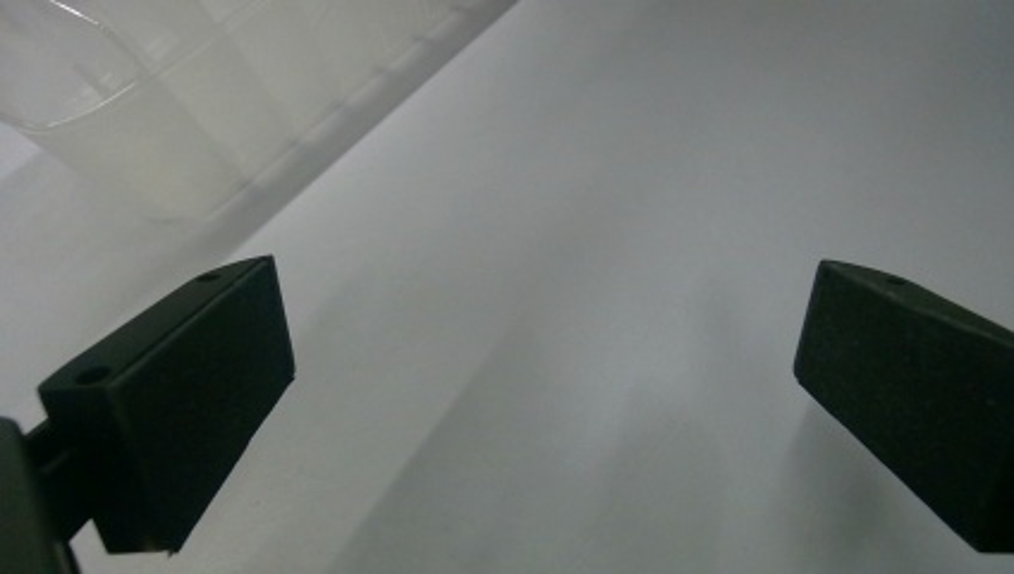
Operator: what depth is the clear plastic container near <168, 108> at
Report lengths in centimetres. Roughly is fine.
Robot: 16 cm
